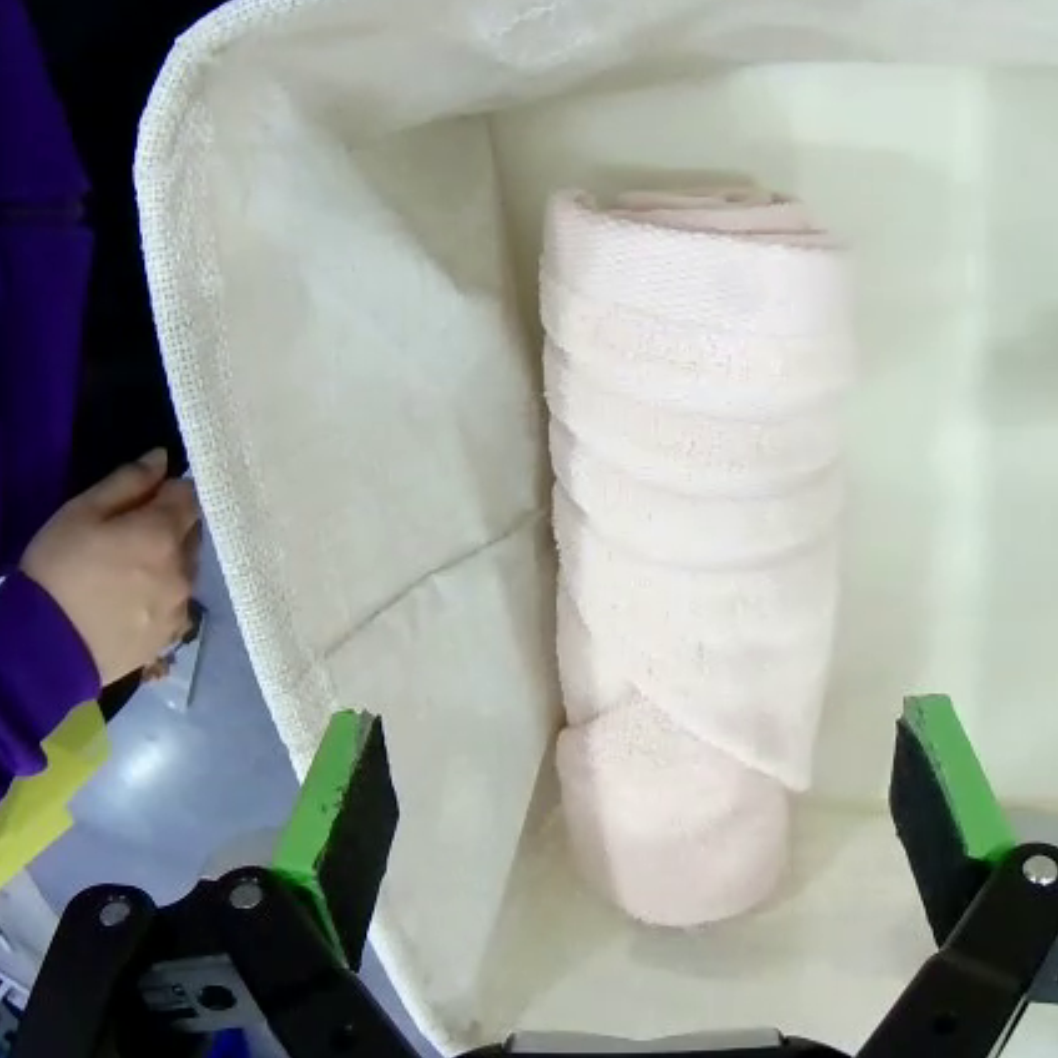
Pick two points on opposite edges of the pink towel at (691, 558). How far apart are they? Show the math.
Physical span ≈ 7.2 cm
Edge pixels: (560, 558), (837, 558)
Apparent span = 837 - 560 = 277 px
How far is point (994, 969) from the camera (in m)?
0.077
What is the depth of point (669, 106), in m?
0.232
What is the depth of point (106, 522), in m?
0.377
